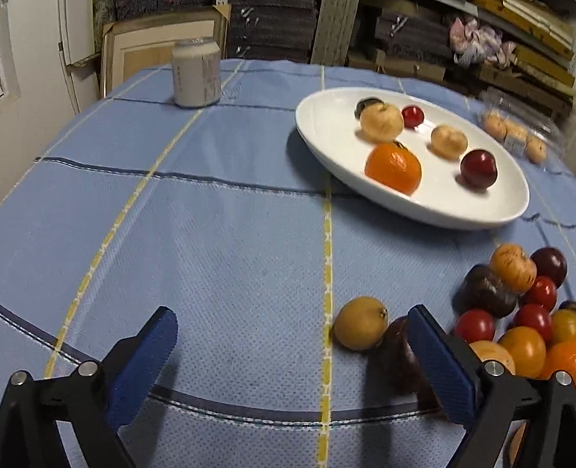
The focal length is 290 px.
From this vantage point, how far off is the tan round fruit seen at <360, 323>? ~5.2 in
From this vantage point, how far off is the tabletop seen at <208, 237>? ~7.5 in
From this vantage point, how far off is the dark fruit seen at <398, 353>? ~4.8 in
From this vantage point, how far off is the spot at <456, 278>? ~7.1 in
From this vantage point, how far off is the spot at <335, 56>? ~44.3 in
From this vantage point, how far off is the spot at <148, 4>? ~37.0 in
